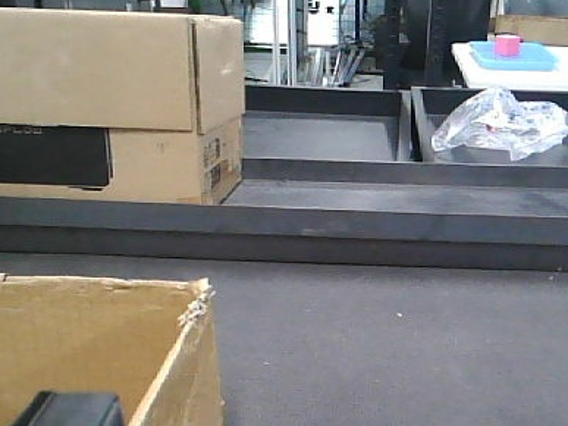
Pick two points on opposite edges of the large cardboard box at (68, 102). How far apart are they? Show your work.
Real size ≈ 23.3 cm
Edges: (65, 197), (71, 12)
Size in pixels = √((71 − 65)² + (197 − 12)²) = 185 px
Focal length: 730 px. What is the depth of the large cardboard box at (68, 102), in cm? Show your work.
Depth = focal length × real size / size in pixels = 730 × 23.3 / 185 = 91.9 cm
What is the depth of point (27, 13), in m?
0.817
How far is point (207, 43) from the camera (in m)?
0.910
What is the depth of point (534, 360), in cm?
74.9
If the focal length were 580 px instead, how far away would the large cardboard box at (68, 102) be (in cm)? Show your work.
Depth = focal length × real size / size in pixels = 580 × 23.3 / 185 = 73.0 cm
